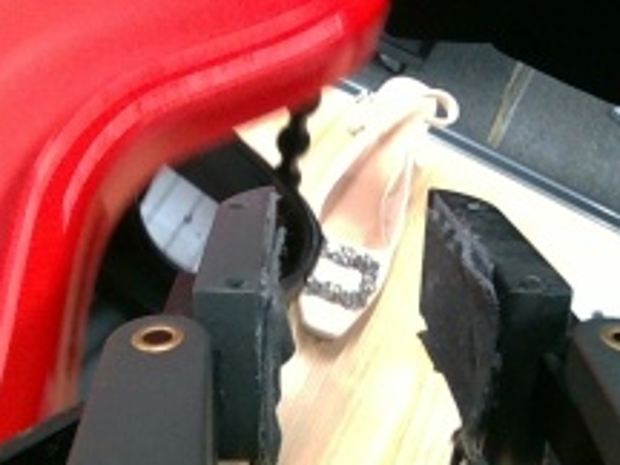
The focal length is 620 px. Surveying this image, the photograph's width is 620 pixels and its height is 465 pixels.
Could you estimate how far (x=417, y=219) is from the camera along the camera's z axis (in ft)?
1.763

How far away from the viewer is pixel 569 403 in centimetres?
7.3

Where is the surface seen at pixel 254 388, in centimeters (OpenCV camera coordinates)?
(-0.7, 2.0, 7.8)

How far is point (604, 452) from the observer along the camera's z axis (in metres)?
0.063

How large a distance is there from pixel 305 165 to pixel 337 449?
0.243 metres

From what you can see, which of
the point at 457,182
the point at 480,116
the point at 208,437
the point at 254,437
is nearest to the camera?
the point at 208,437

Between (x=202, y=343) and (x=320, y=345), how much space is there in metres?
0.396

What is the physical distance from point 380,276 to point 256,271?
0.383 m

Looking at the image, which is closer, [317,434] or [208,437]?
[208,437]

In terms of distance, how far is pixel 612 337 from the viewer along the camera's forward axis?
73 millimetres

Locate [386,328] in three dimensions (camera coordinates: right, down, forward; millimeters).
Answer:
(57, 73, 477)

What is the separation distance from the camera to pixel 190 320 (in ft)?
0.247

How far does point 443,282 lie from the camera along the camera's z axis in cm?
9.9

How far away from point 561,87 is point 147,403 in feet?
5.390

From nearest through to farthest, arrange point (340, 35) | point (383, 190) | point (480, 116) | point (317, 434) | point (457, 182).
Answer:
point (340, 35), point (317, 434), point (383, 190), point (457, 182), point (480, 116)

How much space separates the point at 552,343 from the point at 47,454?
0.062m

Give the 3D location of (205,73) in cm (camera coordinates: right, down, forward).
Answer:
(-2.5, -3.8, 14.6)

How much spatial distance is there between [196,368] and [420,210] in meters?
0.489

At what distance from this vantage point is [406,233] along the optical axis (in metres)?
0.527

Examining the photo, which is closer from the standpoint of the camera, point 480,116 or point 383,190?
point 383,190

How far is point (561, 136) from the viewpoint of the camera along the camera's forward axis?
1.447m

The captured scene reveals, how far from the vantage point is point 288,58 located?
156mm

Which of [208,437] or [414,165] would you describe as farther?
[414,165]
